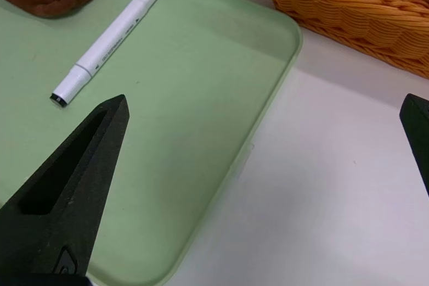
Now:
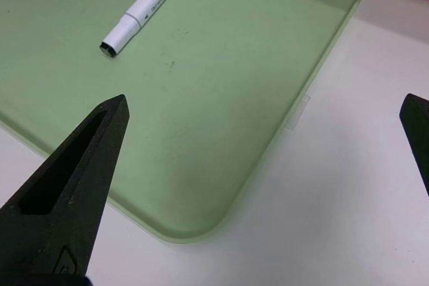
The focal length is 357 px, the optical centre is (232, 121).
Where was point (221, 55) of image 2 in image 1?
[170, 104]
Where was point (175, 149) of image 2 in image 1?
[126, 200]
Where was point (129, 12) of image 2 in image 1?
[79, 63]
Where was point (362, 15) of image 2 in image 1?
[301, 65]
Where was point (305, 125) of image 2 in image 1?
[249, 173]
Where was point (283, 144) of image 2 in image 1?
[230, 192]
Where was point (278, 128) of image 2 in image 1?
[225, 177]
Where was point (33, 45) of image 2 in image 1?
out of view
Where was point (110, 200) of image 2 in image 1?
hidden
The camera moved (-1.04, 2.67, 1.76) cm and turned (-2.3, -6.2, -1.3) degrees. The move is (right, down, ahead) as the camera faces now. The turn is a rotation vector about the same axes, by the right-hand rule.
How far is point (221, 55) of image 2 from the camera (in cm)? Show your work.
Match in image 1: (170, 104)
Lens distortion: small
Without the rotation = (170, 104) rotated by (2.3, 6.2, 1.3) degrees = (210, 89)
Parallax in y = 89 − 55 = 34 px
Pixels from centre = 89 − 121 = -32 px
Depth = (focal length × move down − pixels from centre × move ahead) ÷ parallax = (357 × 2.67 − (-32) × 1.76) ÷ 34 = (953.19 − (-56.32)) ÷ 34 = 1009.51 ÷ 34 = 29.7 cm
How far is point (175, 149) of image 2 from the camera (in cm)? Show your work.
Match in image 1: (126, 200)
Lens distortion: small
Without the rotation = (126, 200) rotated by (2.3, 6.2, 1.3) degrees = (166, 181)
Parallax in y = 181 − 149 = 32 px
Pixels from centre = 181 − 121 = 60 px
Depth = (focal length × move down − pixels from centre × move ahead) ÷ parallax = (357 × 2.67 − 60 × 1.76) ÷ 32 = (953.19 − 105.6) ÷ 32 = 847.59 ÷ 32 = 26.5 cm
